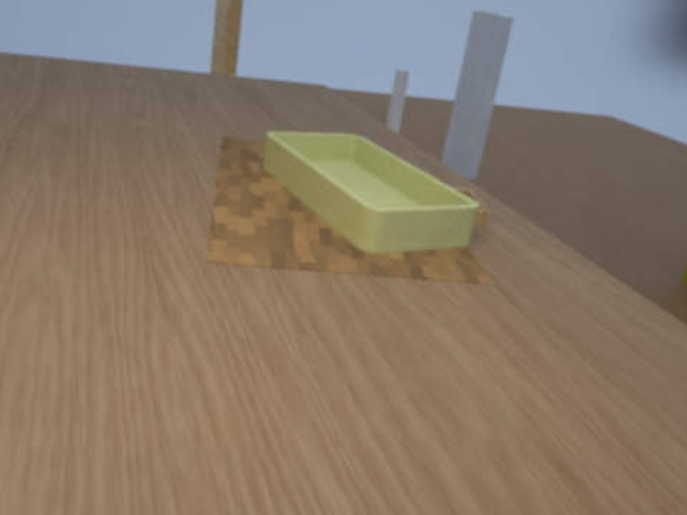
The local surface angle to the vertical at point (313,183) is 0 deg.
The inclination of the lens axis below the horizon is 23 deg.
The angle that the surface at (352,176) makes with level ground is 0 deg.
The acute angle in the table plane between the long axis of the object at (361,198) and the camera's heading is 32 deg.
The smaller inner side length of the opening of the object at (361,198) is 10.8 cm.
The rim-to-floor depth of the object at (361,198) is 3.2 cm.
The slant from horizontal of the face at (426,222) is 90 deg.
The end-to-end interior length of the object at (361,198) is 23.0 cm.
